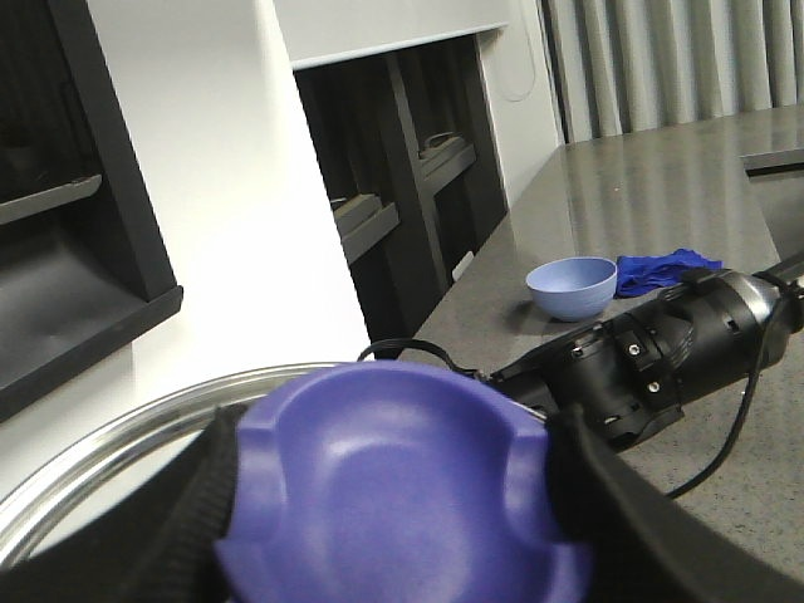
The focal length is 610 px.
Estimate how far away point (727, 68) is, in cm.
219.7
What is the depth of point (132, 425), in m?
0.227
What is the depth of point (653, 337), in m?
0.318
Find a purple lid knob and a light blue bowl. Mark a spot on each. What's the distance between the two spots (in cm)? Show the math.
Purple lid knob: at (392, 478), depth ≈ 10.2 cm
Light blue bowl: at (573, 289), depth ≈ 93.1 cm
Offset across the image ≈ 25.9 cm
Depth offset = 93.1 − 10.2 = 82.9 cm
Straight-line distance = √(offset across the image² + depth offset²) = √(25.9² + 82.9²) = 86.9 cm
